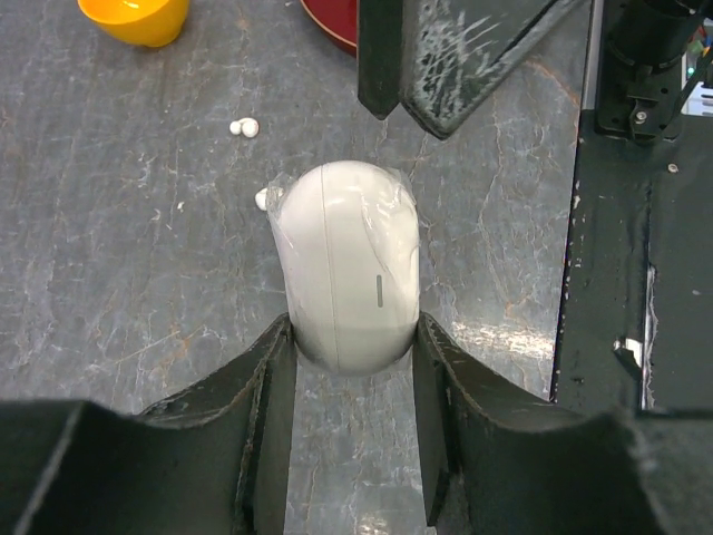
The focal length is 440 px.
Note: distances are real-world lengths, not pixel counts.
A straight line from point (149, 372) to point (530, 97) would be 42.7cm long.
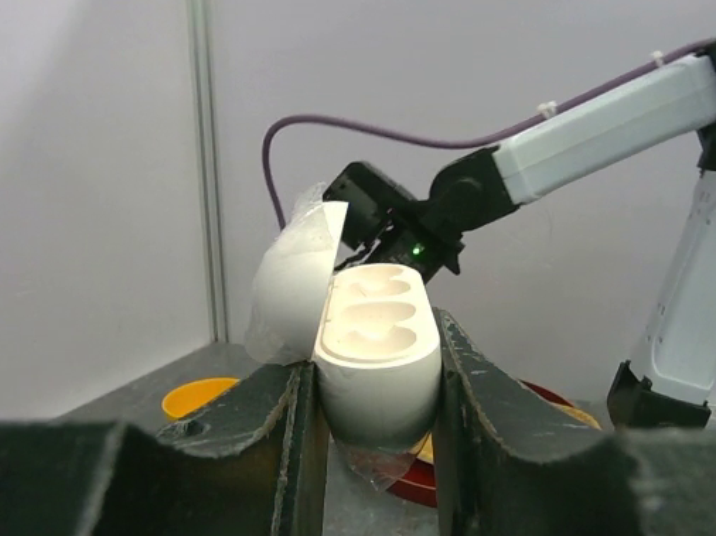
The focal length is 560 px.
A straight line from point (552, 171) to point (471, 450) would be 39.8cm long.
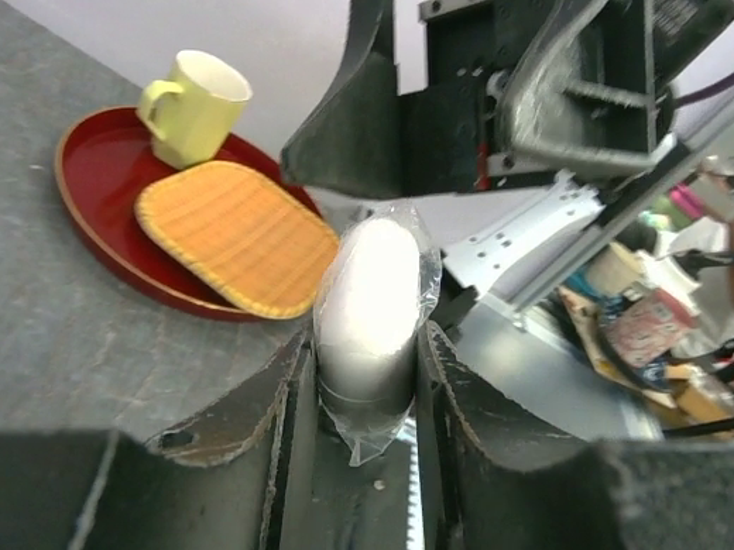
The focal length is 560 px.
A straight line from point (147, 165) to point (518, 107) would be 54.1cm long.
